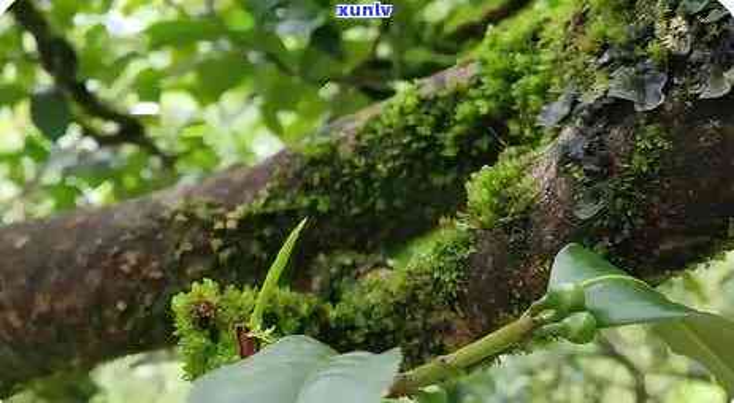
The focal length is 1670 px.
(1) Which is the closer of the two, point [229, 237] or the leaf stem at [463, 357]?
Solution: It looks like the leaf stem at [463, 357] is nearer.
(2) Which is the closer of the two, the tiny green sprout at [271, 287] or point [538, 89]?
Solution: It looks like the tiny green sprout at [271, 287] is nearer.
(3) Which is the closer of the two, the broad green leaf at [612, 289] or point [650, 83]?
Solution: It looks like the broad green leaf at [612, 289] is nearer.
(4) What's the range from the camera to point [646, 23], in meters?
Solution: Roughly 0.452 m.
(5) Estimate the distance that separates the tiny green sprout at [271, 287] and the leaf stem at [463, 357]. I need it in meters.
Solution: I get 0.054 m.
